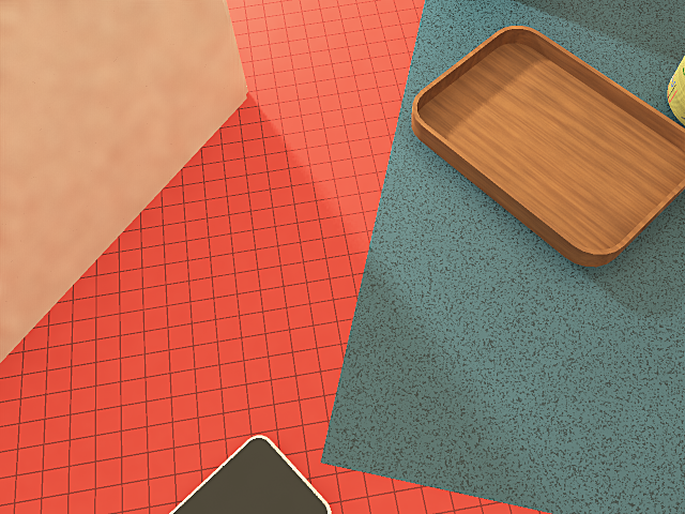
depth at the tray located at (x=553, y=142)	21 in
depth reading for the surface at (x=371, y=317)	19 in
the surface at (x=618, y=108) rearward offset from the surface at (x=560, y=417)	4 in
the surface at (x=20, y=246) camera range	17 in
